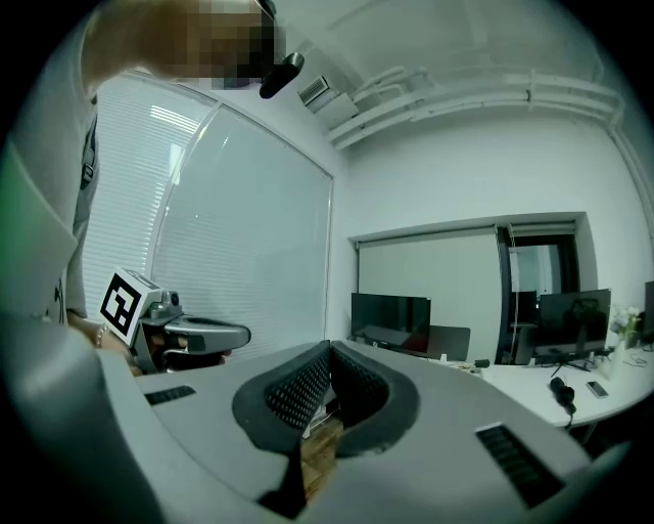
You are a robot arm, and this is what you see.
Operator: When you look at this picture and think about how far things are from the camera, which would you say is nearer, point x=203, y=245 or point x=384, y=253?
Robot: point x=203, y=245
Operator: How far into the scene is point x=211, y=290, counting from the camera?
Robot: roughly 0.72 m
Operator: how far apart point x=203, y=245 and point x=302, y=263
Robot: roughly 0.72 m
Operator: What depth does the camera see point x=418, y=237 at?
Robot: roughly 1.32 m
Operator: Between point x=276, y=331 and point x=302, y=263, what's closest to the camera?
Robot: point x=276, y=331
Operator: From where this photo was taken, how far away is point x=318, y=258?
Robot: roughly 1.36 m
